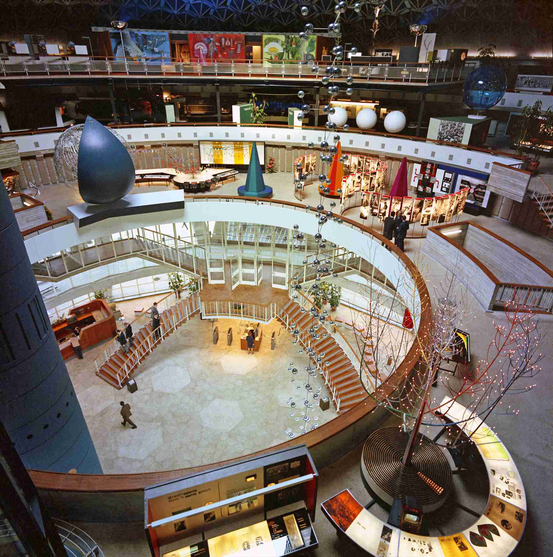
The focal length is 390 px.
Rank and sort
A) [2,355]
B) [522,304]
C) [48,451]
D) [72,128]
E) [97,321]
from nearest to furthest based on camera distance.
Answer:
[2,355], [48,451], [522,304], [72,128], [97,321]

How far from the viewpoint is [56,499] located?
5410mm

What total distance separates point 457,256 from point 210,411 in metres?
9.90

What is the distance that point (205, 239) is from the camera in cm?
1923

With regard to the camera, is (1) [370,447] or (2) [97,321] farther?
(2) [97,321]

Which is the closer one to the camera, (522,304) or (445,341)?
(445,341)

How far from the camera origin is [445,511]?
5961 millimetres

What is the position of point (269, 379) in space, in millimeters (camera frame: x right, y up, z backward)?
(-265, -4012, -15633)

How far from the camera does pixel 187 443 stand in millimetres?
12875

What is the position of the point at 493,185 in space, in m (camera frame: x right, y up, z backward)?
(8.51, 3.65, -15.41)

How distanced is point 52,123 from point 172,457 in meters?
23.2

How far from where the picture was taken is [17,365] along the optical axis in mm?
6102

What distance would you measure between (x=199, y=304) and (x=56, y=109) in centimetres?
1573

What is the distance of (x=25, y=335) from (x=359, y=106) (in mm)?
25243

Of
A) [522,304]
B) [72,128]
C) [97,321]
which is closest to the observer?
[522,304]

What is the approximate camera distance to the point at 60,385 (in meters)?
7.05

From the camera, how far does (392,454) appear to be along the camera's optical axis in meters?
6.41

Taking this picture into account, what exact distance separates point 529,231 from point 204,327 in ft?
47.1

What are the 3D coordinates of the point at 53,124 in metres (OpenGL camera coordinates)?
(-14.40, 9.96, -25.44)

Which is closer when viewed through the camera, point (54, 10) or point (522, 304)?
point (522, 304)

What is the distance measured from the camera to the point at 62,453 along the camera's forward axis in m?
7.36

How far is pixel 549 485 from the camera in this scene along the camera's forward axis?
6.49 metres

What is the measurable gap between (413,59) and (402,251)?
586 inches
